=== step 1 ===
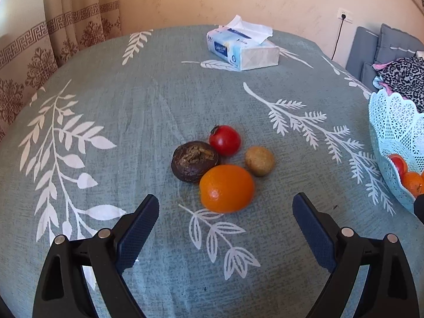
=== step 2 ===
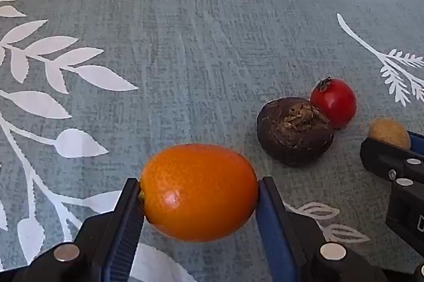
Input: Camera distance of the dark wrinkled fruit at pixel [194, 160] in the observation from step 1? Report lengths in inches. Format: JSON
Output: {"estimate_in": 5.6}
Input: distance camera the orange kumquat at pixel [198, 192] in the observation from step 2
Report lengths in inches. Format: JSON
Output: {"estimate_in": 4.1}
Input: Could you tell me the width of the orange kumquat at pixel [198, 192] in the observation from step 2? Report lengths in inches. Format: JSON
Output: {"estimate_in": 1.5}
